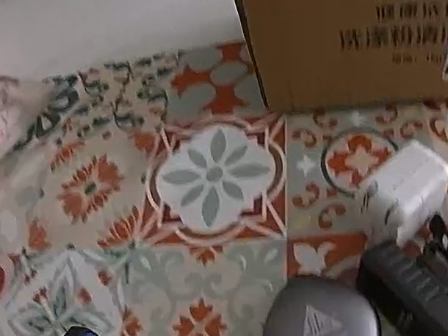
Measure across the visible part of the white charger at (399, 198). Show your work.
Actual span ~ 5.2 cm
Endpoints: (364, 230), (443, 159)
Apparent span = sqrt((443 - 364)**2 + (230 - 159)**2) = 106 px
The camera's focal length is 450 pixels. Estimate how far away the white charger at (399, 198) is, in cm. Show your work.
Distance = focal length * actual span / apparent span = 450 * 5.2 / 106 = 22.1 cm
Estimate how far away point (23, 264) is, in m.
0.269
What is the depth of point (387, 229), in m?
0.211
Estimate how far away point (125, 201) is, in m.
0.282
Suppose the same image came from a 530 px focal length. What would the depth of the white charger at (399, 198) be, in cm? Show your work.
Distance = focal length * actual span / apparent span = 530 * 5.2 / 106 = 26.0 cm
